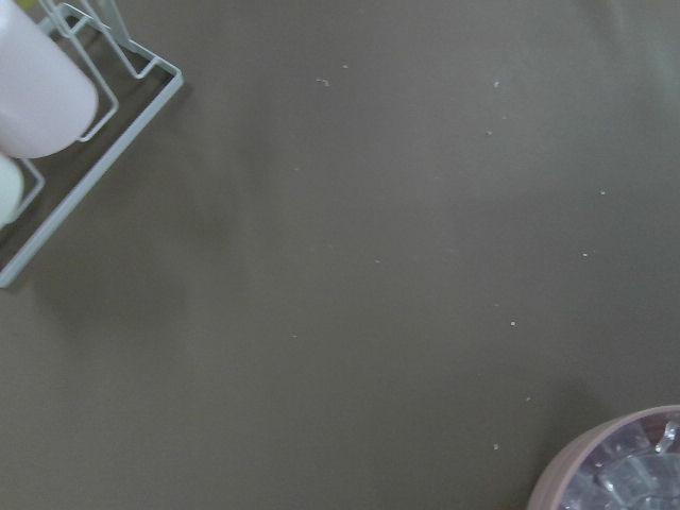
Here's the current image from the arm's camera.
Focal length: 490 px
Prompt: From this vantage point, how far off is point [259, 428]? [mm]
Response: 368 mm

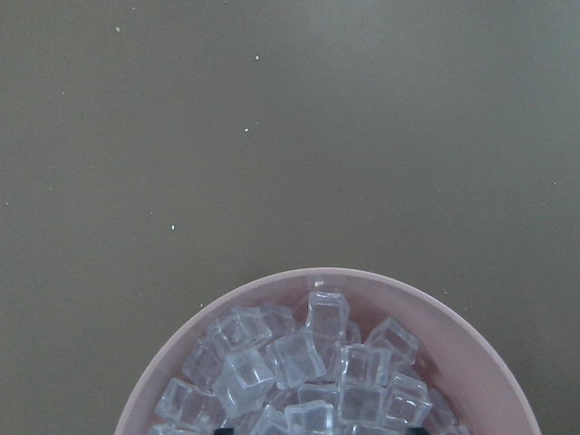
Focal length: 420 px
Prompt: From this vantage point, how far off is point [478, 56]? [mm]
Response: 351 mm

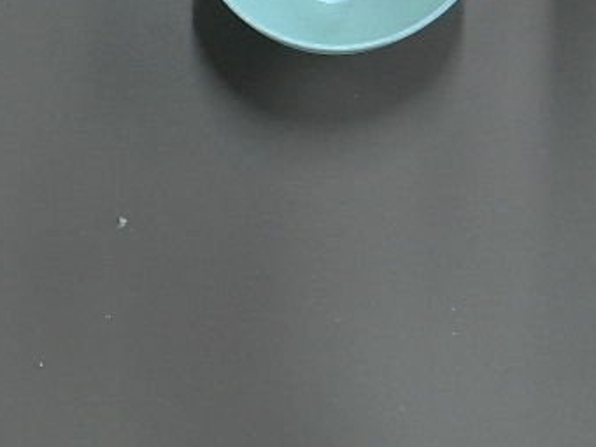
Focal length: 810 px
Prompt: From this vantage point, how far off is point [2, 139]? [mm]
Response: 411 mm

